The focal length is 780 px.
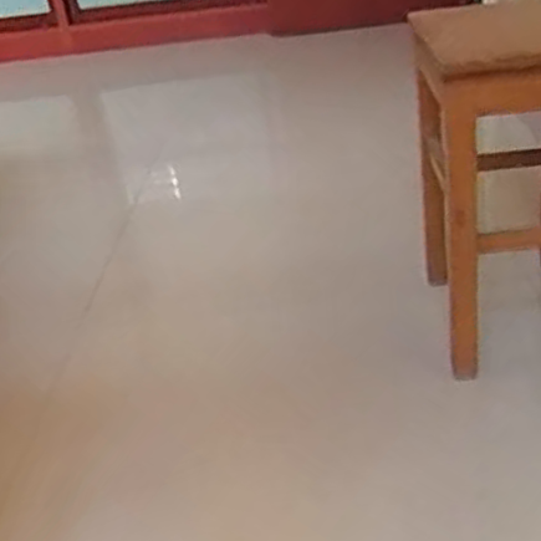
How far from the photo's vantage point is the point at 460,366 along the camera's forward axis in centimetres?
108.2

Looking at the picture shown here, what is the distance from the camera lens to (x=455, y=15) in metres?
1.19

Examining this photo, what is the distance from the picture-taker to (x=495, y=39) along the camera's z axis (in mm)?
1171

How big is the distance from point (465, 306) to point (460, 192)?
18.0cm

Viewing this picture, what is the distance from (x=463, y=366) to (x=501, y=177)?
1.396 ft

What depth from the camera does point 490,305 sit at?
132.8 cm

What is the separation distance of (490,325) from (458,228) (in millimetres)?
433

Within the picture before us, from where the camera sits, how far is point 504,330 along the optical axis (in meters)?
1.35

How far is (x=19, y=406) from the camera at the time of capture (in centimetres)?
117.9

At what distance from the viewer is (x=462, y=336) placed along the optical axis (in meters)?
1.06

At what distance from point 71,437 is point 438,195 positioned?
2.105 ft

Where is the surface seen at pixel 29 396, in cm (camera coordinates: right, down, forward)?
(-36.8, 19.3, 121.1)

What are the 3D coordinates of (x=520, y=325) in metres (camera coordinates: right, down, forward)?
(0.430, 0.094, 1.306)

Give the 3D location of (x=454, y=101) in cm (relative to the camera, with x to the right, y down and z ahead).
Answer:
(21.0, -19.2, 88.4)

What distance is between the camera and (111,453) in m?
1.17

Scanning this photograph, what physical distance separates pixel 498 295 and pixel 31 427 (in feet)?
2.55

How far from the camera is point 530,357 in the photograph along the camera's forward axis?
1334 millimetres
